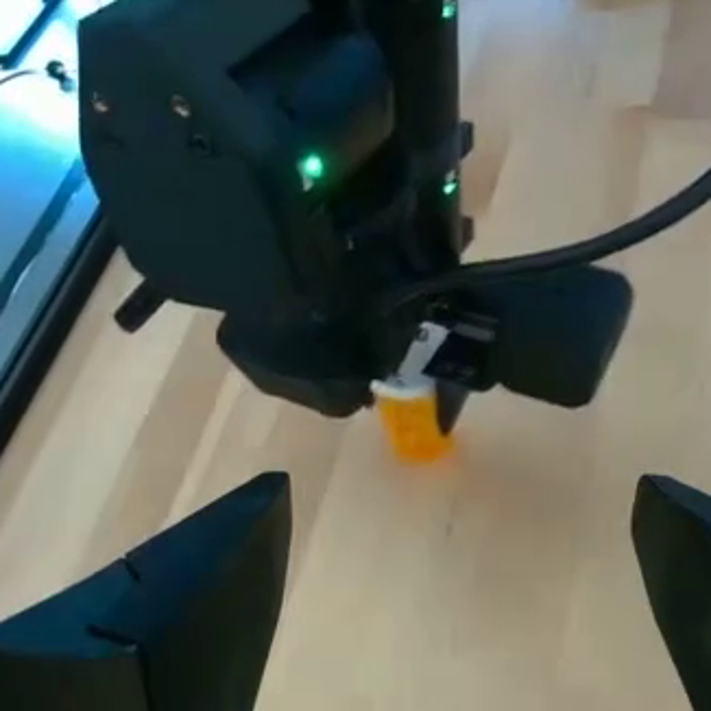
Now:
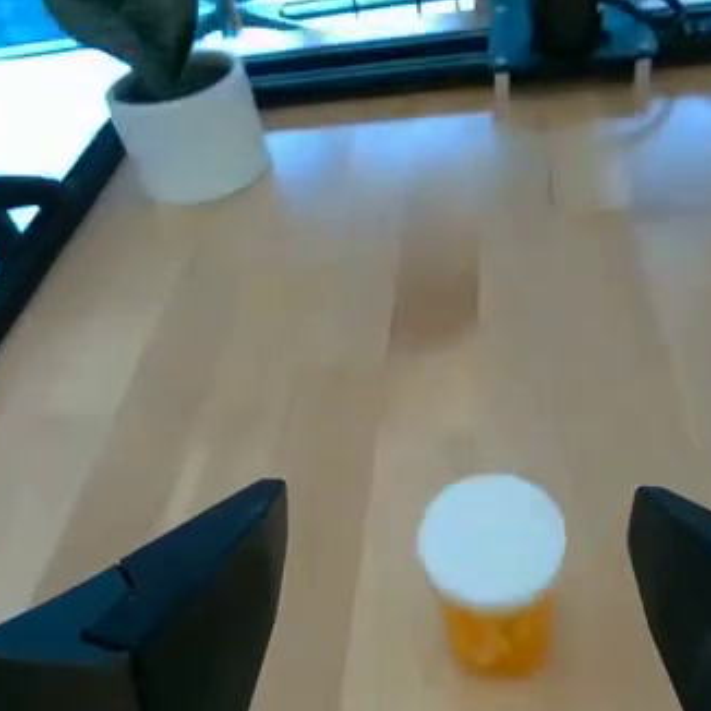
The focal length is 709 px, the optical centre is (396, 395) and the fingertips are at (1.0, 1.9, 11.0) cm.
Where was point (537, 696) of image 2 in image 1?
[444, 482]
